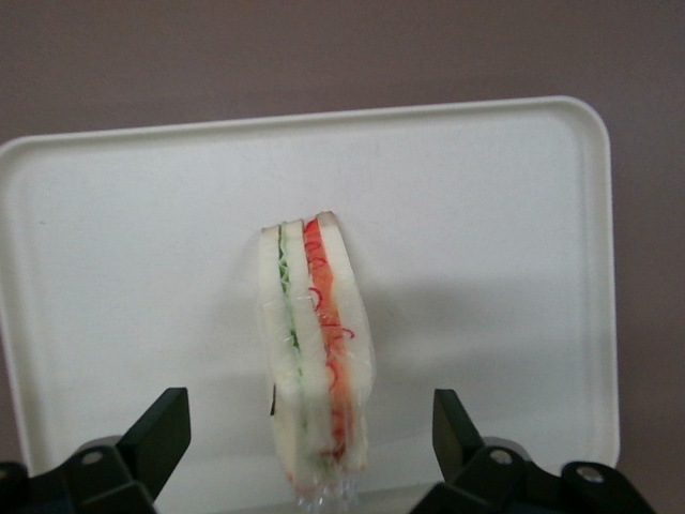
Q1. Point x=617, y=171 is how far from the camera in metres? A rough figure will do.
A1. 0.27 meters

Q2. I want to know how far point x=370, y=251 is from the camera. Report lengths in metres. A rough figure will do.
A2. 0.26 meters

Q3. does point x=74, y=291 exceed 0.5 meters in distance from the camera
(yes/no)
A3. no

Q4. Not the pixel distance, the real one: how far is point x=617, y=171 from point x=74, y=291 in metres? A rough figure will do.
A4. 0.36 meters

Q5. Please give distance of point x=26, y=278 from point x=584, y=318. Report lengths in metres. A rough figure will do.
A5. 0.36 meters

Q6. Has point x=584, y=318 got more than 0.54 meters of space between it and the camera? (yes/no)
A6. no

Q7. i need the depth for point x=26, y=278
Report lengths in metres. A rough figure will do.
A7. 0.25 meters

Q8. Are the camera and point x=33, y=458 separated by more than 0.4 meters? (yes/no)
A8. no

